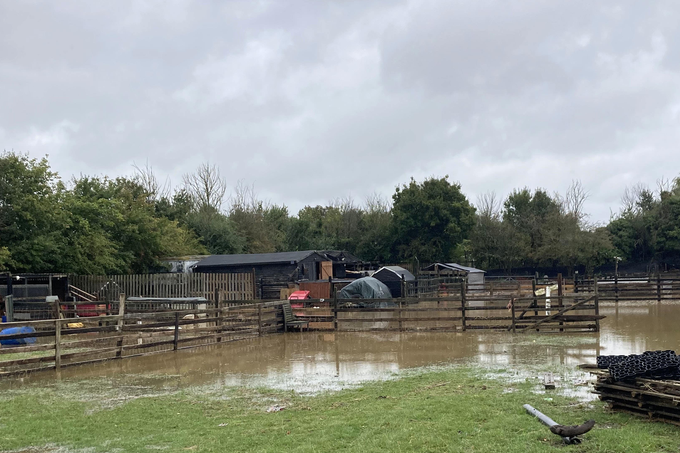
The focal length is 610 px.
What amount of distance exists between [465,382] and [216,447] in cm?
544

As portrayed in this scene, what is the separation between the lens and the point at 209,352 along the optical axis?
56.3 ft

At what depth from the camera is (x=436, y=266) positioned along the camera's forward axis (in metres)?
43.8

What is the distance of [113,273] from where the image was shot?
3390cm

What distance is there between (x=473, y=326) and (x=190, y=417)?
1407 centimetres

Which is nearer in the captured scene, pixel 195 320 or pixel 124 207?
pixel 195 320

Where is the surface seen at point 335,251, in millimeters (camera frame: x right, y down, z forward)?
(-293, 1685, 41641)

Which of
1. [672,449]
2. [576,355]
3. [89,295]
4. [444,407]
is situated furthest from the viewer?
[89,295]

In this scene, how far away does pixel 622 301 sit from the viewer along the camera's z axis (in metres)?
33.1

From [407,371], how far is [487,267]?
4893cm

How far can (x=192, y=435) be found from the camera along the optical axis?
7.78 m

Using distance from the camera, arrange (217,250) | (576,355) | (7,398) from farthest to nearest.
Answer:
1. (217,250)
2. (576,355)
3. (7,398)

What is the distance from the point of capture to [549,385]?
9.96 metres

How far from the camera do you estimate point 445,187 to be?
5569 centimetres

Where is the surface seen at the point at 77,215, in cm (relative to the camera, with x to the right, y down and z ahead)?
(-1335, -56, 3103)

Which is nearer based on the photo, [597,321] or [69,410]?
[69,410]

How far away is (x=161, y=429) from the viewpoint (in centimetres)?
822

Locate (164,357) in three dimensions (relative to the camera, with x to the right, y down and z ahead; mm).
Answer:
(-4666, 3497, 16235)

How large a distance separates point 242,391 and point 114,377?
3.73 meters

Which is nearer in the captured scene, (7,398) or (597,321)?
(7,398)

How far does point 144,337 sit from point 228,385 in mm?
6386

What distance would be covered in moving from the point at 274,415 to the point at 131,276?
2265cm

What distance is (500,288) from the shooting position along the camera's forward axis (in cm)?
3564
